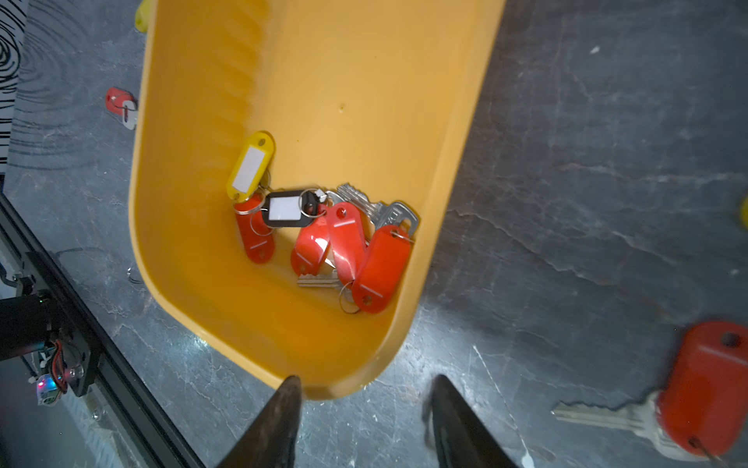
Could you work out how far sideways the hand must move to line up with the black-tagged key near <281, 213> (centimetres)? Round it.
Left 6 centimetres.
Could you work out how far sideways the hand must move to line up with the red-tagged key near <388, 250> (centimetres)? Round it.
Right 1 centimetre.
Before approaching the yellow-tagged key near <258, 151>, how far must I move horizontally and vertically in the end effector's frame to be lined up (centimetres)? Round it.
The in-plane displacement from the gripper axis to the yellow-tagged key near <258, 151> amounts to 8 centimetres left and 5 centimetres up.
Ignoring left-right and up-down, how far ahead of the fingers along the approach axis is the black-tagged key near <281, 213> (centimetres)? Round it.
10 centimetres.
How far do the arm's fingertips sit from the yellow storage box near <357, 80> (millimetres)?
147 millimetres.
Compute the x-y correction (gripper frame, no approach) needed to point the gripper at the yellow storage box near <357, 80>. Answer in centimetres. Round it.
Go 1 centimetre to the left and 9 centimetres up.
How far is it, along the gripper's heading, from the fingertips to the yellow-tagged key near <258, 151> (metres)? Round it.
0.12 metres.
